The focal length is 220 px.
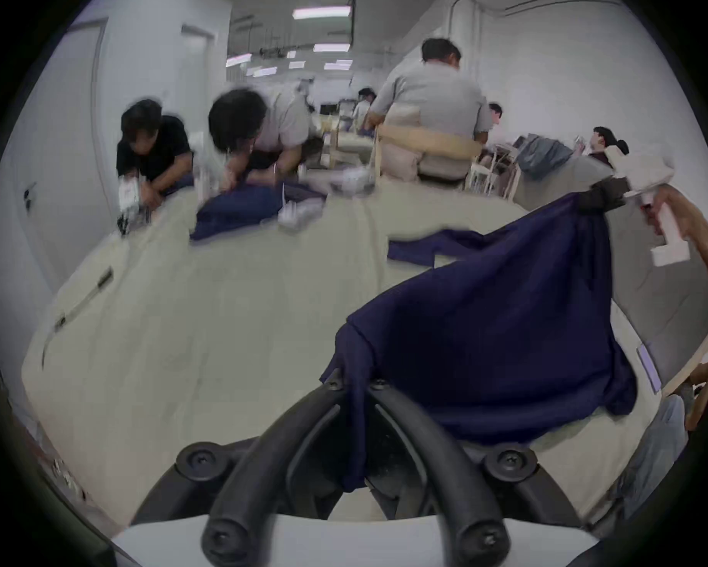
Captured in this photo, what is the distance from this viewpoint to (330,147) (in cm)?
106.4

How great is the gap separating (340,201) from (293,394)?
58.6 cm

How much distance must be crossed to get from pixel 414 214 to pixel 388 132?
1.784 feet

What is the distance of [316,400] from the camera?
80 millimetres

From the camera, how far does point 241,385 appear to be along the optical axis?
23.7 centimetres

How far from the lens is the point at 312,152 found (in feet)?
3.219

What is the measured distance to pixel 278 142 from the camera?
2.590 ft

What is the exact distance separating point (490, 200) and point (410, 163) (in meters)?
0.427

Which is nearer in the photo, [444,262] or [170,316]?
[170,316]

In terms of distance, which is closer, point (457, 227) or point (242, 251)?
point (242, 251)

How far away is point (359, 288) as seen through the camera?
1.239 ft

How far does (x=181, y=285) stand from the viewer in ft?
1.171

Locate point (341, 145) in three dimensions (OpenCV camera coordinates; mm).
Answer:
(-75, -772, 1070)

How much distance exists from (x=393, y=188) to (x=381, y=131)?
1.162 ft

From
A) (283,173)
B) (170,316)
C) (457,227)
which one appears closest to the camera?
(170,316)

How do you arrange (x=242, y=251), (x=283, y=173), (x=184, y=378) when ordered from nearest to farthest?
(x=184, y=378), (x=242, y=251), (x=283, y=173)

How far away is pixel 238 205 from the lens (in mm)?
491

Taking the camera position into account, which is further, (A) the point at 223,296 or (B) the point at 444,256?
(B) the point at 444,256

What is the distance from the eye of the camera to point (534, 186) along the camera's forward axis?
750mm

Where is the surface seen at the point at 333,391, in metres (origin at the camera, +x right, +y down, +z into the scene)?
(-0.009, 0.047, 0.087)

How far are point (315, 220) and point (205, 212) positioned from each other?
321 mm

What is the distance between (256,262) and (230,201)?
0.231m

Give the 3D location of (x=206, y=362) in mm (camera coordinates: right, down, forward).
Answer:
(-208, 113, 252)
